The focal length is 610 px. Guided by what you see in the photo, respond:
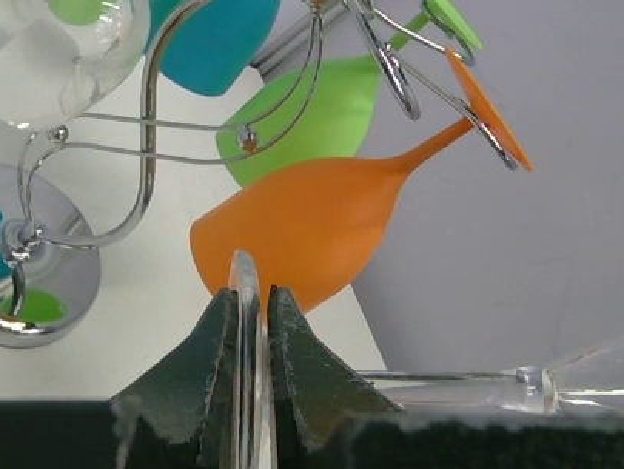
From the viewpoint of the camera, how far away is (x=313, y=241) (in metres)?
0.311

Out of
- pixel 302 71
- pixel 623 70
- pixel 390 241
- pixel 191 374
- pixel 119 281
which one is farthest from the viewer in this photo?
pixel 390 241

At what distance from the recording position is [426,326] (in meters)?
0.849

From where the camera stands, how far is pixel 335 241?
0.314m

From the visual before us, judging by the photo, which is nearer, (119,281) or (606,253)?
(119,281)

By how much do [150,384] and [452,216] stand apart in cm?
78.1

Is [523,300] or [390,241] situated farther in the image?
[390,241]

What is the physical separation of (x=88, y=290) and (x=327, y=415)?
1.427 ft

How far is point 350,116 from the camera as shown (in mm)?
391

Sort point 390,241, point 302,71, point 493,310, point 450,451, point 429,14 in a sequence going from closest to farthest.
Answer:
point 450,451
point 302,71
point 429,14
point 493,310
point 390,241

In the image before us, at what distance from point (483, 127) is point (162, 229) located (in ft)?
1.312

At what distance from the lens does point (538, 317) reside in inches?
30.35

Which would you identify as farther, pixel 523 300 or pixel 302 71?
pixel 523 300

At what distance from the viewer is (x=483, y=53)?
82.3 centimetres

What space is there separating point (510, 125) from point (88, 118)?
524 mm

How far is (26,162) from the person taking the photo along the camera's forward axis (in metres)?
0.394

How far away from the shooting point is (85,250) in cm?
48.5

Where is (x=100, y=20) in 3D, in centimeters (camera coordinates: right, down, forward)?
(-9.0, -9.1, 24.9)

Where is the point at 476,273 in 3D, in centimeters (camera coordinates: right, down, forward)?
(21.4, 5.1, 81.5)

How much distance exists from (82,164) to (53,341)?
0.187 m

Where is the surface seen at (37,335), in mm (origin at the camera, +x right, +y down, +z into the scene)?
(-197, 73, 419)

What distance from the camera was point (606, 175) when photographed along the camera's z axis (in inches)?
28.94

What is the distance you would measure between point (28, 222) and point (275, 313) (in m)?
0.361
